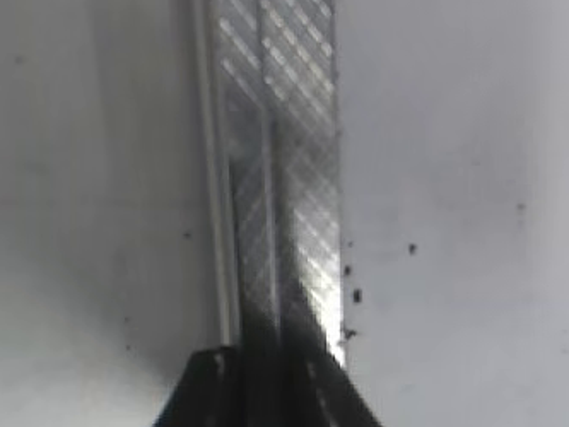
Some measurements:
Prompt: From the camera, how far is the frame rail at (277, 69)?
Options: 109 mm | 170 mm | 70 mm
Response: 109 mm

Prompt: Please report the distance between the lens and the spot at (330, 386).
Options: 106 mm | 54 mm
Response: 106 mm

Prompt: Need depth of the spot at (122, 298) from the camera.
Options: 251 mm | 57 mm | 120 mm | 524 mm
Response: 120 mm

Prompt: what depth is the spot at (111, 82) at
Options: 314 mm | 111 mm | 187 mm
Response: 111 mm

